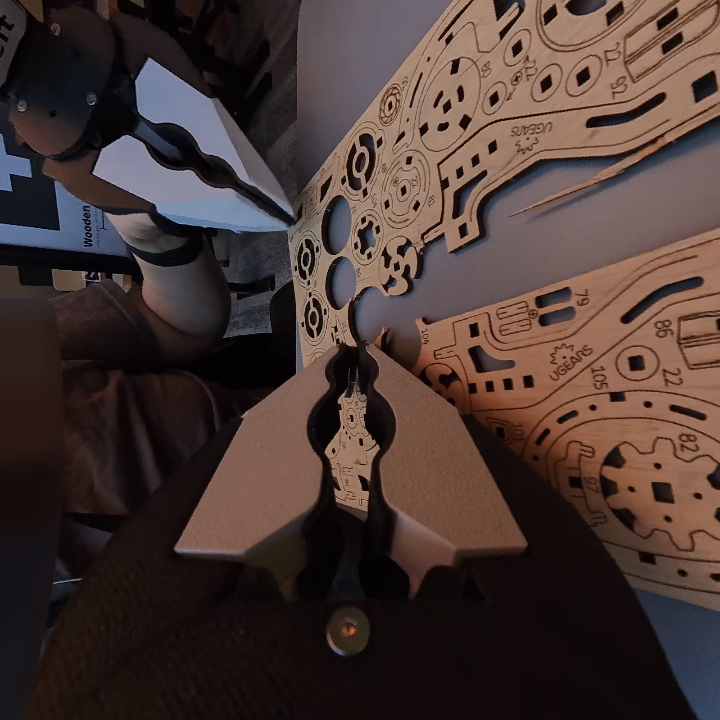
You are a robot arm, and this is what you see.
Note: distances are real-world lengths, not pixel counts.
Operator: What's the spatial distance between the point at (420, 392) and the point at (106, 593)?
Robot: Going straight from the point at (420, 392) to the point at (106, 593) covers 8.1 cm.
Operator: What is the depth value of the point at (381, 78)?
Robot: From the viewpoint of this photo, the point at (381, 78) is 15.4 cm away.
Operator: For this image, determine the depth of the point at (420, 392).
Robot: The range from the camera to the point at (420, 392) is 10.4 cm.
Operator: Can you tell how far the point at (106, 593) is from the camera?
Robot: The picture puts the point at (106, 593) at a depth of 5.5 cm.
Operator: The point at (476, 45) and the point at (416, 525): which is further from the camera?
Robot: Of the point at (476, 45) and the point at (416, 525), the one with the larger depth is the point at (476, 45).
